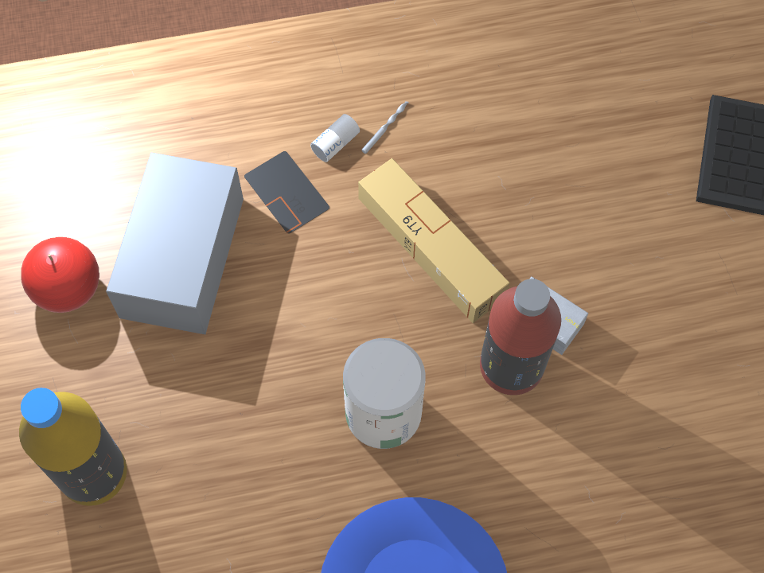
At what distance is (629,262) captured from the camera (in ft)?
4.076

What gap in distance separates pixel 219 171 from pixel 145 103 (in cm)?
17.1

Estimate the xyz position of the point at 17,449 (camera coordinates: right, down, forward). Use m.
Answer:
(-0.350, 0.157, 1.158)

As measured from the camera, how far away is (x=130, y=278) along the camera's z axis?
1157 millimetres

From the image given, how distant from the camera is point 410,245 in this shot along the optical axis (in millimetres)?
1224

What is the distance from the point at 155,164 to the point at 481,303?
0.355 meters

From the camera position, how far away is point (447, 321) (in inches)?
47.82

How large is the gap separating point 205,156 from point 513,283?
0.357 metres

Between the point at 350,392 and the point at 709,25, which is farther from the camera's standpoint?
the point at 709,25

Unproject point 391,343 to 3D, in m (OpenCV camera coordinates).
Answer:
(0.009, 0.051, 1.086)

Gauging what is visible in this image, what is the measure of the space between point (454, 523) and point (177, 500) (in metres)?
0.262

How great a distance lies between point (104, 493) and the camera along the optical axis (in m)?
1.116

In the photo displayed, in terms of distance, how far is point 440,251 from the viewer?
120.4 cm

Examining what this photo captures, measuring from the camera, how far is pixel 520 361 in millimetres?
1097

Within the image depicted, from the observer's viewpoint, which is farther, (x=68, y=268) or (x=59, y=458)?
(x=68, y=268)

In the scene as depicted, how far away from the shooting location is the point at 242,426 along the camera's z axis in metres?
1.168

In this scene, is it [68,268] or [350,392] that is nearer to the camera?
[350,392]
